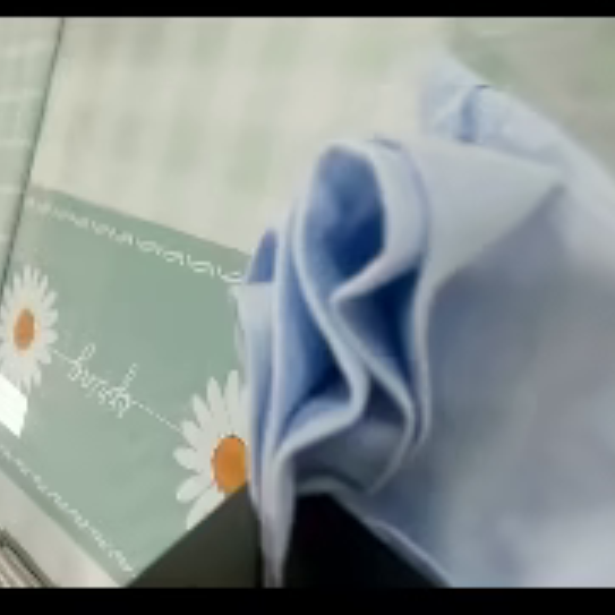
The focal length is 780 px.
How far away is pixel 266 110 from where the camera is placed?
50.9 cm

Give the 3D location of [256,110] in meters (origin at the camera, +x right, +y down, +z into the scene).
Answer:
(-0.034, -0.129, 0.516)

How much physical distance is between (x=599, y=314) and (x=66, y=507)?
481mm

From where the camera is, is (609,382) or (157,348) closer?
(609,382)

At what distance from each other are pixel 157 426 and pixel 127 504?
0.237 ft

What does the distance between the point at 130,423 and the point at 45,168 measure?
277mm

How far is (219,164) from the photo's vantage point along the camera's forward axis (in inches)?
21.17

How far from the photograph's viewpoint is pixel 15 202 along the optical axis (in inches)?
29.85

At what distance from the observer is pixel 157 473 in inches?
21.88

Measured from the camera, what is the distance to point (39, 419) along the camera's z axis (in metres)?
0.688

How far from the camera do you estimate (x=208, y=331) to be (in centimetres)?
52.9

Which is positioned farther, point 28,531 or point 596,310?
point 28,531

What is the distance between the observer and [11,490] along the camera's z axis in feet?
2.345

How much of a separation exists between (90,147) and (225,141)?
185 millimetres

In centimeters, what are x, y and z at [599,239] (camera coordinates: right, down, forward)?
(12.3, -2.9, 33.8)

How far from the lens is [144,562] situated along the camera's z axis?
55.9cm

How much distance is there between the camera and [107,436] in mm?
608

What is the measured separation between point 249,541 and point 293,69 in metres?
0.396

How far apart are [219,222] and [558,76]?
0.244 m

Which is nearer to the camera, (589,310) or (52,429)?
(589,310)

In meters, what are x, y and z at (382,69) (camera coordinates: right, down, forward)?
(0.041, -0.133, 0.444)
